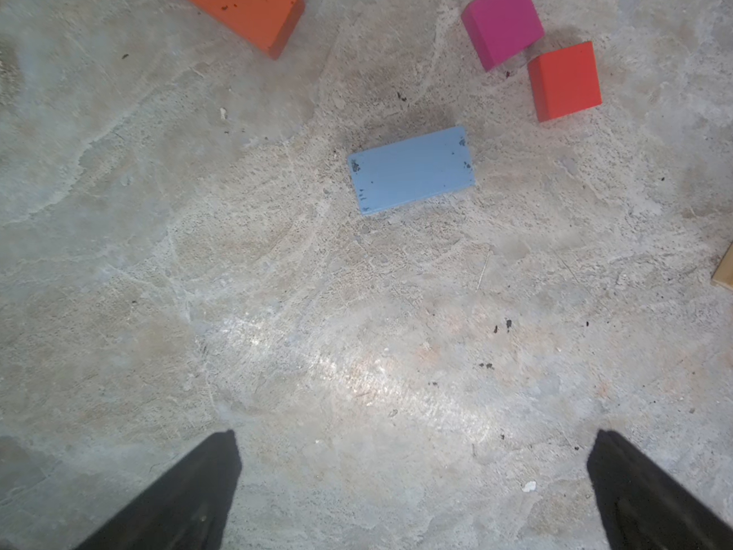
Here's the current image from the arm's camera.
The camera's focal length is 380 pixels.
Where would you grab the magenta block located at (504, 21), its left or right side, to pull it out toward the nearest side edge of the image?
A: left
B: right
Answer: B
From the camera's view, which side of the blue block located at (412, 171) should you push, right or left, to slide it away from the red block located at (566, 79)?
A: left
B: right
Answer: B
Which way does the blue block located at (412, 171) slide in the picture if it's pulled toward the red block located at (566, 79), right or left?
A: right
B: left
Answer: A
